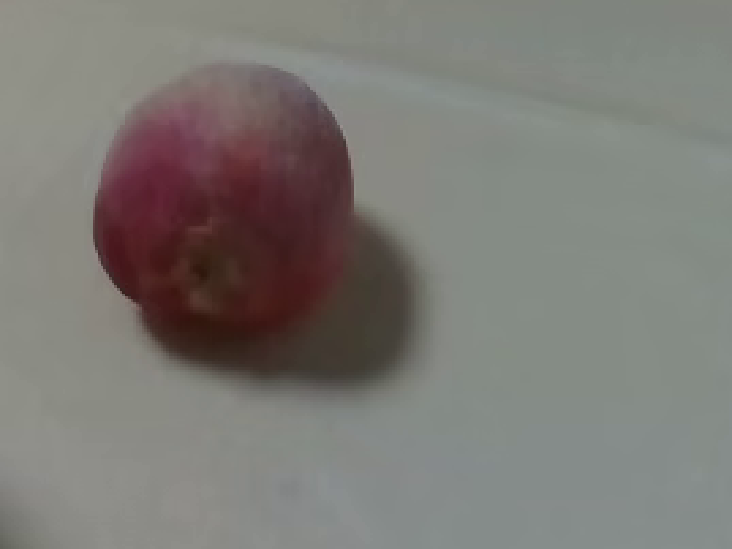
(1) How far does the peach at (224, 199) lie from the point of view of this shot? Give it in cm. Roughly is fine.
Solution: 42
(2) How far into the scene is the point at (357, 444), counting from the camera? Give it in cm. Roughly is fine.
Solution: 44
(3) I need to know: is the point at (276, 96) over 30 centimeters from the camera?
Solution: Yes
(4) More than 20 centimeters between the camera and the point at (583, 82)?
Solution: Yes
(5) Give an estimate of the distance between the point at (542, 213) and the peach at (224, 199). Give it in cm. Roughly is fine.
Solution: 12
